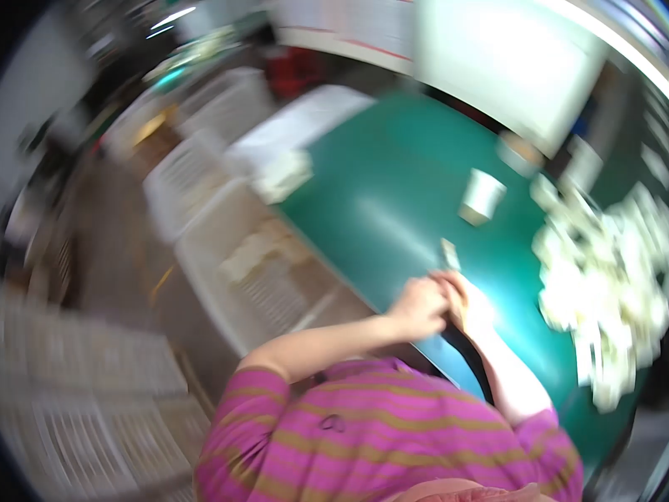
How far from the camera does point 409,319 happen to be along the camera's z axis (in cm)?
38.3

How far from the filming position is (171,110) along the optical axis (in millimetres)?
1147

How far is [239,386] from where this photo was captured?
278mm

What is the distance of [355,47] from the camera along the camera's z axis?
69.9 cm

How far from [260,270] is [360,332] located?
26.01 inches

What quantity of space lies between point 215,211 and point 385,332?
2.299ft

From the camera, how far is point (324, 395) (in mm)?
265

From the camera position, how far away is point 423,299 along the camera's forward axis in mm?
399

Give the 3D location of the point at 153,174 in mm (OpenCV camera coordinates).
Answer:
(-847, -359, 942)

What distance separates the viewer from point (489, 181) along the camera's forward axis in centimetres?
44.1

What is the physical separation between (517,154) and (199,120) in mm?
1578

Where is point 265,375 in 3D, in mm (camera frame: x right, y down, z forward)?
(-93, 164, 303)

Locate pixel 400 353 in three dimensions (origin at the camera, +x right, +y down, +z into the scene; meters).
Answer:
(0.150, 0.234, 0.541)

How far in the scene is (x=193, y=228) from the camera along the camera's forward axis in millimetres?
771

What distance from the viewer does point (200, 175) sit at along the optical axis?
1097mm
